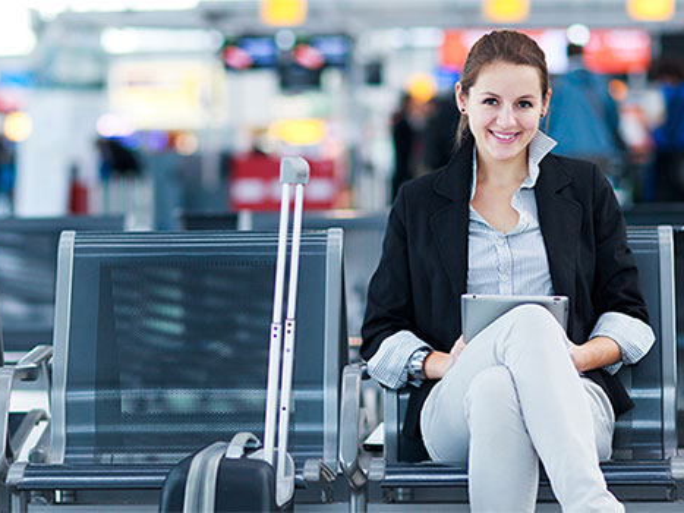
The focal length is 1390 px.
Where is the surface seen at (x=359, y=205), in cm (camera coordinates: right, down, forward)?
(23, -65, 1787)

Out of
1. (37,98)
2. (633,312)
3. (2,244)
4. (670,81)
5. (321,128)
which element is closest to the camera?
(633,312)

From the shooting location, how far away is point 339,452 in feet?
12.1

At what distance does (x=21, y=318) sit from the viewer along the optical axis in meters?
5.93

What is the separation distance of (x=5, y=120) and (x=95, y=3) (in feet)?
68.3

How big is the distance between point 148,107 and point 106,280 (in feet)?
57.0

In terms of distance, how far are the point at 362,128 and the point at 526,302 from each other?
14277mm

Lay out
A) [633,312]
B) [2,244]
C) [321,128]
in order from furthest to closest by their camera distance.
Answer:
[321,128] > [2,244] > [633,312]

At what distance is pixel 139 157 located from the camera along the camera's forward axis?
18057 mm

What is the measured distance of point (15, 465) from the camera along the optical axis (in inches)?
143

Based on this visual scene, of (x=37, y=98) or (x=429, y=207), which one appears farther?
(x=37, y=98)

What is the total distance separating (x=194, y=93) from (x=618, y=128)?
1369cm

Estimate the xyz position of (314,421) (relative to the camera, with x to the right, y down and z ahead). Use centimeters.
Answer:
(-8, 46, 386)

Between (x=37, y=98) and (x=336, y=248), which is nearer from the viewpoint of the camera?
(x=336, y=248)

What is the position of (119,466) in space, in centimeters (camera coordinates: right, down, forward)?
(-57, 54, 357)

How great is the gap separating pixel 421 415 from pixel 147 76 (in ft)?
70.0

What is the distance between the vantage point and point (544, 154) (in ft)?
12.2

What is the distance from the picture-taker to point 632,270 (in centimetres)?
365

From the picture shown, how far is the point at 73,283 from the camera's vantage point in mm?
3912

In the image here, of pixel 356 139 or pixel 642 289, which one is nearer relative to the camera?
pixel 642 289

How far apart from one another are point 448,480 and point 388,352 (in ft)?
1.27

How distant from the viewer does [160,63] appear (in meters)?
28.0

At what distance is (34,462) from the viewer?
152 inches
